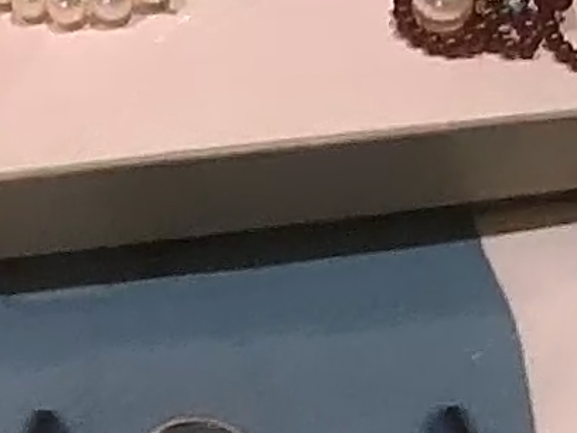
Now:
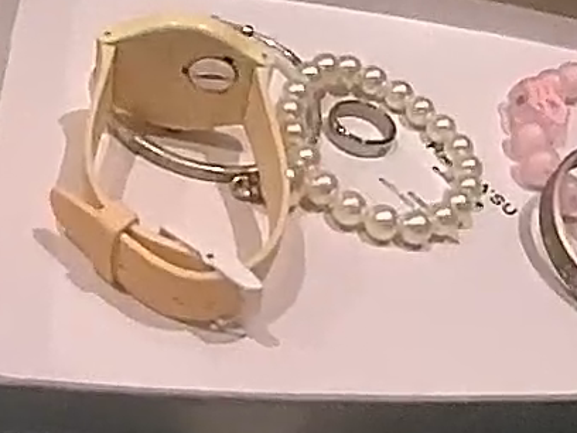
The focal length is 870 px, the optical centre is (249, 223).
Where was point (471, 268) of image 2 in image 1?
[192, 32]
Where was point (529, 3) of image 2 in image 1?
out of view
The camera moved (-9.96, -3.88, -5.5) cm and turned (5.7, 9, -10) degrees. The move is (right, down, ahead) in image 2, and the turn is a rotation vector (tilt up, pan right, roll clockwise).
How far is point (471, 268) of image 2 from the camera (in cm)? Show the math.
In image 1: (192, 32)
Lens distortion: small
Without the rotation = (192, 32) rotated by (-5.7, -9, 10) degrees = (82, 99)
Shift in x = 82 - 471 = -389 px
Pixels from centre = 82 - 249 = -167 px
Depth = (focal length * move right - pixels from centre * move ahead) / shift = (870 * (-9.96) - (-167) * (-5.5)) / (-389) = (-8665.2 - 918.5) / (-389) = -9583.7 / (-389) = 24.6 cm
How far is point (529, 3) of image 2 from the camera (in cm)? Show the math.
In image 1: out of view, so can't triangulate
Depth by eye: about 32.9 cm
